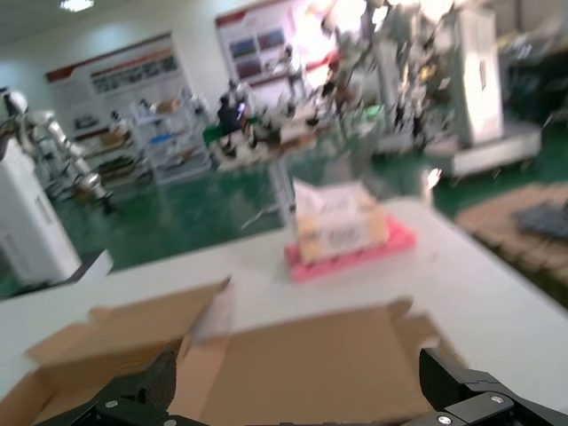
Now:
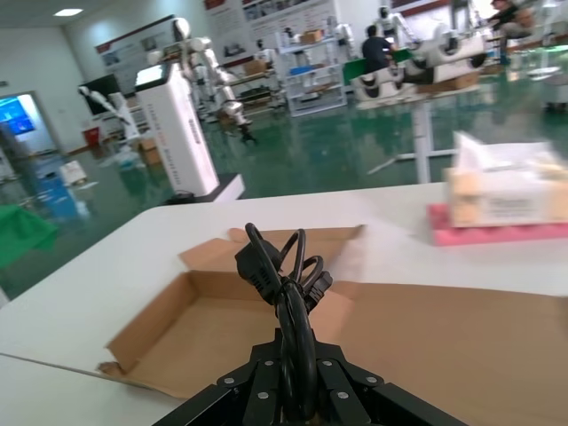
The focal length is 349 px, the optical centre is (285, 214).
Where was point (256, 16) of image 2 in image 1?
[108, 88]
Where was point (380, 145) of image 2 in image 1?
[249, 202]
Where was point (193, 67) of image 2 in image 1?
[35, 142]
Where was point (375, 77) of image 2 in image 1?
[230, 141]
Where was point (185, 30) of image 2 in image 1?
[20, 104]
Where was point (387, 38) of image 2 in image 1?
[239, 106]
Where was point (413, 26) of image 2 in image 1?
[260, 95]
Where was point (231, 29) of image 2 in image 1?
[80, 102]
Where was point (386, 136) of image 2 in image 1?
[253, 193]
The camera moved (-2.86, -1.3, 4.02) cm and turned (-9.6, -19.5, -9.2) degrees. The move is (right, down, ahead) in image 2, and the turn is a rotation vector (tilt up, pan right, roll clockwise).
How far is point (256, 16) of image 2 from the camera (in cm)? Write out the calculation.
Match in image 1: (108, 88)
Lens distortion: small
Without the rotation = (108, 88) rotated by (9.6, 19.5, 9.2) degrees = (257, 16)
Disparity in x = 257 - 256 = 1 px, too small to triangulate
Estimated depth ≈ 634.4 cm
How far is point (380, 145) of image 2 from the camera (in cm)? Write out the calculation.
Match in image 1: (249, 202)
Lens distortion: small
Without the rotation = (249, 202) rotated by (9.6, 19.5, 9.2) degrees = (377, 145)
Disparity in x = 377 - 380 = -3 px, too small to triangulate
Estimated depth ≈ 341.0 cm
